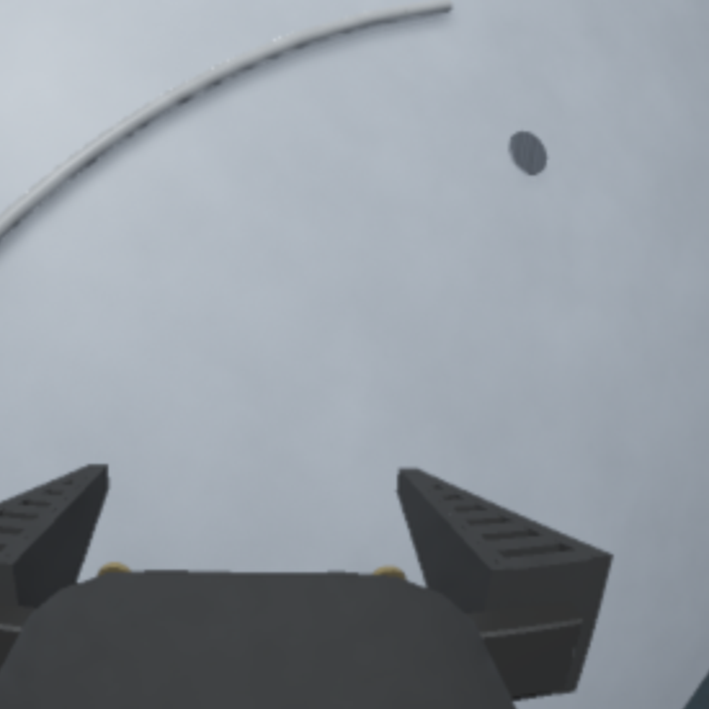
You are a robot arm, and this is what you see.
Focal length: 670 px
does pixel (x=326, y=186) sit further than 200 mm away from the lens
Yep.
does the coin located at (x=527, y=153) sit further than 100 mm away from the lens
Yep.
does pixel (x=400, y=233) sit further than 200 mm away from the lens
Yep.
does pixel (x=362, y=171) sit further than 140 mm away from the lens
Yep.
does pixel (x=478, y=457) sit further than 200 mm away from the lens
Yep.
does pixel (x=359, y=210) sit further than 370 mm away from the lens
Nope.
